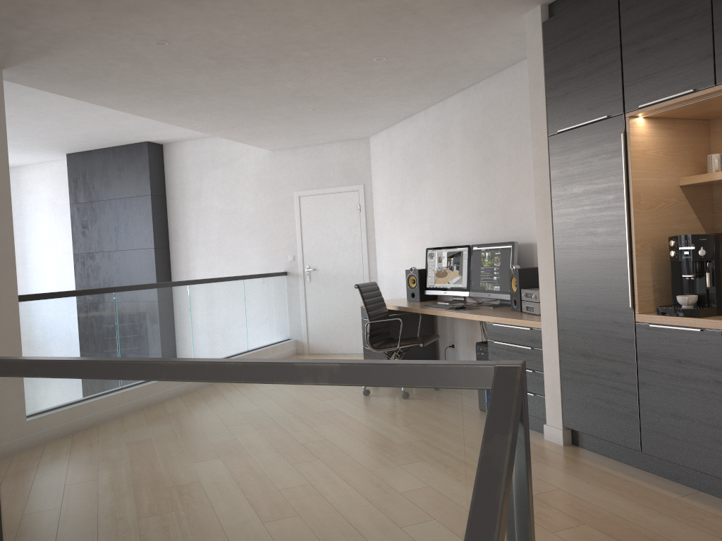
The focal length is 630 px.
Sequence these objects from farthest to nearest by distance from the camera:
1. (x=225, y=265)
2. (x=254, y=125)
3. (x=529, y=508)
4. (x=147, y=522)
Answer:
(x=225, y=265), (x=254, y=125), (x=147, y=522), (x=529, y=508)

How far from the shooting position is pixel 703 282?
3.06m

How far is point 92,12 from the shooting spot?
11.6 feet

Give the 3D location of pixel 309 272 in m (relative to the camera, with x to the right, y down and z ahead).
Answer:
(-0.66, 0.02, 8.10)

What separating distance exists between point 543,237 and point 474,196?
1825 millimetres

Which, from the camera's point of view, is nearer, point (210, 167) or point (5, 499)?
point (5, 499)

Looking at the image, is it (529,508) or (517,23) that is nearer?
(529,508)

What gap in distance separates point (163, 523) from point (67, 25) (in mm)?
3218

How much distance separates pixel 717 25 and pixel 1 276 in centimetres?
450

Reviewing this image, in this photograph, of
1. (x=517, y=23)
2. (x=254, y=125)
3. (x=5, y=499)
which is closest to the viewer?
(x=5, y=499)

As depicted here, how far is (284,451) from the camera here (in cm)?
144

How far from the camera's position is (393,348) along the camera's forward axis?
5412mm

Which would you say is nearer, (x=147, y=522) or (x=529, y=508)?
(x=529, y=508)

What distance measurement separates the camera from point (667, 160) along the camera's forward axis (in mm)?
3338

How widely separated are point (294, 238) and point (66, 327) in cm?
364

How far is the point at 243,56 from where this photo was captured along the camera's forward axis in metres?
4.44

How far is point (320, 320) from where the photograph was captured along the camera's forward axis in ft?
26.5

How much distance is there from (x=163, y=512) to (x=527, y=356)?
301cm

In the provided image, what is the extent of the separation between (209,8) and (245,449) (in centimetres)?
289

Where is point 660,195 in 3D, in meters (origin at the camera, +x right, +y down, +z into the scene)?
(1.59, -0.40, 3.32)

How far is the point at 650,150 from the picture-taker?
130 inches

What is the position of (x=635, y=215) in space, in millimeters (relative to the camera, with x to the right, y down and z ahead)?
(1427, -288, 3250)

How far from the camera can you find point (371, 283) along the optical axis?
19.1ft
